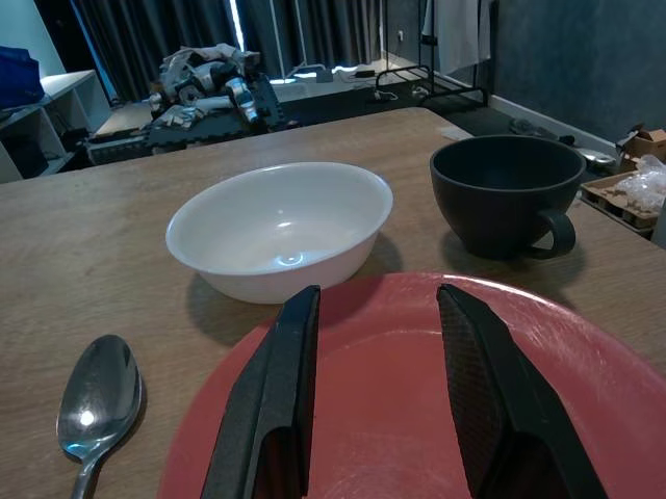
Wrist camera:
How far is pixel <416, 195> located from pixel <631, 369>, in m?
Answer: 0.232 m
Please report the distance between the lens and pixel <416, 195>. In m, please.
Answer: 0.387 m
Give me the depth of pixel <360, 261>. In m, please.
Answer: 0.264 m
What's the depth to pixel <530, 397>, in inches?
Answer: 2.6 in
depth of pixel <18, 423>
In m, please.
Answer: 0.223 m
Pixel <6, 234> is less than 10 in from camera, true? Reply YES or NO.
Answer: NO
